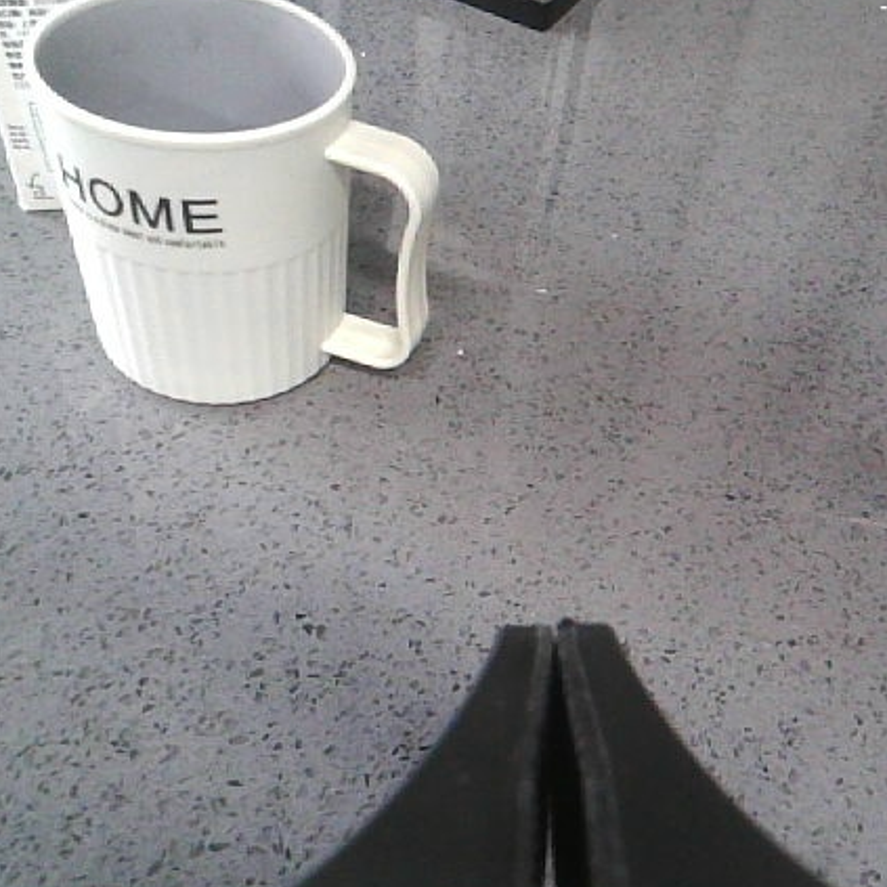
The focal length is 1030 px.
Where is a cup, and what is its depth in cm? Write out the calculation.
Location: (177, 208)
Edges: (68, 221), (411, 140)
Size in pixels = √((411 - 68)² + (221 - 140)²) = 352 px
Actual size ≈ 9.3 cm
Distance from the camera = focal length × actual size / size in pixels = 1030 × 9.3 / 352 = 27.2 cm
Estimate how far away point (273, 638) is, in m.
0.267
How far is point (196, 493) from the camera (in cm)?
29.4
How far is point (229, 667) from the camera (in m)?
0.260
